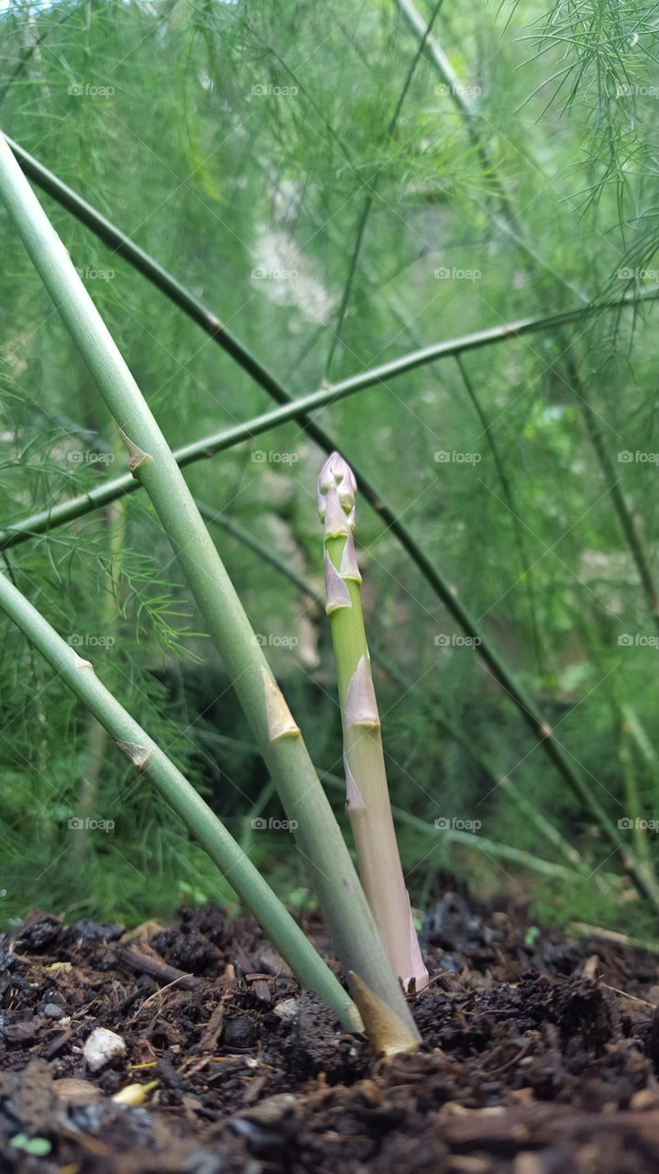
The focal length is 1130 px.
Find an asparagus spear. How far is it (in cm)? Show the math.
Position in the image: (365, 729)
Edges: (327, 461), (407, 988)
Size in the image = √((407 - 327)² + (988 - 461)²) = 533 px
Actual size ≈ 16.5 cm
Distance = focal length × actual size / size in the image = 1130 × 16.5 / 533 = 35.0 cm
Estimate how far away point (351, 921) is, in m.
0.332
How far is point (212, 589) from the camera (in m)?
0.336
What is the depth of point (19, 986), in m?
0.398
